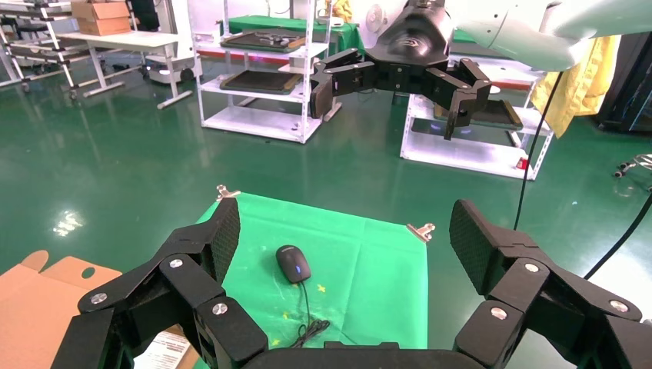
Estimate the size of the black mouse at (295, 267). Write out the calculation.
True size ≈ 8.6 cm
Opposite edges: (284, 245), (302, 281)
Apparent size = √((302 - 284)² + (281 - 245)²) = 40 px
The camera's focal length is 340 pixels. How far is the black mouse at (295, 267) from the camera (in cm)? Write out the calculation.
Depth = focal length × true size / apparent size = 340 × 8.6 / 40 = 73.1 cm
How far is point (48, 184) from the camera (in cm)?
192.3
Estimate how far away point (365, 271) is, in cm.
74.0
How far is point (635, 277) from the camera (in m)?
1.411
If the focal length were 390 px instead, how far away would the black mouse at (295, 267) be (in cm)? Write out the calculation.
Depth = focal length × true size / apparent size = 390 × 8.6 / 40 = 83.8 cm
